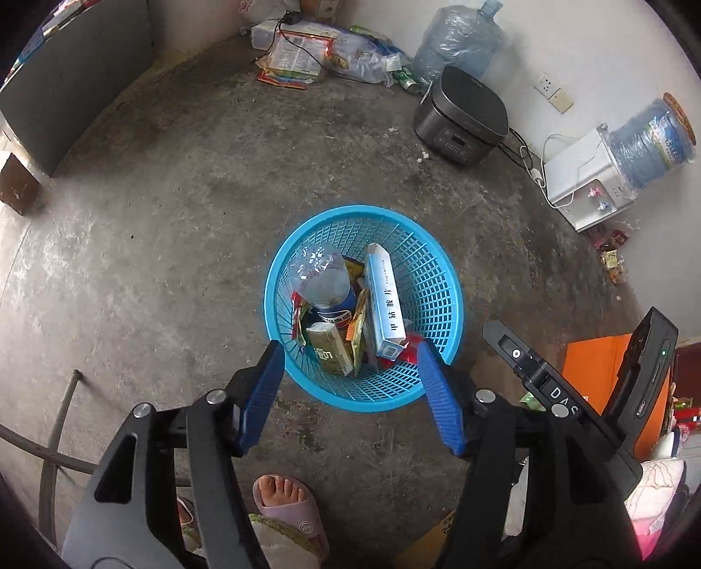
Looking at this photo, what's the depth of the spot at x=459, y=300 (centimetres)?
about 34.5 centimetres
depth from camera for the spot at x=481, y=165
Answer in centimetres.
about 76.5 centimetres
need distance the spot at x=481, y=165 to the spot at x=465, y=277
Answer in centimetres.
about 42.7 centimetres
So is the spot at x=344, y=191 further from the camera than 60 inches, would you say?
no
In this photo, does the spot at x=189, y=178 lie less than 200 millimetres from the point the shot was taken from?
no
